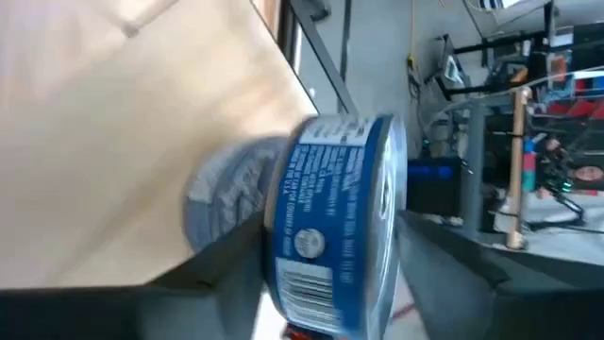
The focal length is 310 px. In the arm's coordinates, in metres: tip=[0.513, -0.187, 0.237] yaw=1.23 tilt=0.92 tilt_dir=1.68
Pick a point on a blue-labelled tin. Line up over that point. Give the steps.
Blue-labelled tin: at (335, 227)
Spot straight below the gripper: (196, 203)
Error right in the image ≈ -0.021 m (as if seen from straight overhead; perspective puts the point's pixel right of the landing spot)
Error up in the image ≈ 0.003 m
Image right, in the arm's axes = (cos(yaw), sin(yaw)) = (cos(1.23), sin(1.23)) = (0.334, 0.942)
Image up, in the arm's axes = (-sin(yaw), cos(yaw)) = (-0.942, 0.334)
Move = error right · image right + error up · image up = -0.021 · (0.334, 0.942) + 0.003 · (-0.942, 0.334) = (-0.010, -0.019) m
Goal = tip + move = (0.513, -0.187) + (-0.010, -0.019) = (0.503, -0.206) m
Length of the move = √((-0.010)² + (-0.019)²) = 0.021 m
Lined up before moving (within 0.02 m)? 0.021 ≥ 0.02, so no
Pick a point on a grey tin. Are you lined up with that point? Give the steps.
Grey tin: at (226, 189)
Spot straight below the gripper: (196, 203)
Error right in the image ≈ -0.007 m (as if seen from straight overhead; perspective puts the point's pixel right of the landing spot)
Error up in the image ≈ 0.009 m
Image right, in the arm's axes = (cos(yaw), sin(yaw)) = (cos(1.23), sin(1.23)) = (0.334, 0.942)
Image up, in the arm's axes = (-sin(yaw), cos(yaw)) = (-0.942, 0.334)
Move = error right · image right + error up · image up = -0.007 · (0.334, 0.942) + 0.009 · (-0.942, 0.334) = (-0.011, -0.004) m
Goal = tip + move = (0.513, -0.187) + (-0.011, -0.004) = (0.502, -0.191) m
Length of the move = √((-0.011)² + (-0.004)²) = 0.012 m
Lined up (within 0.02 m)? 0.012 < 0.02, so yes
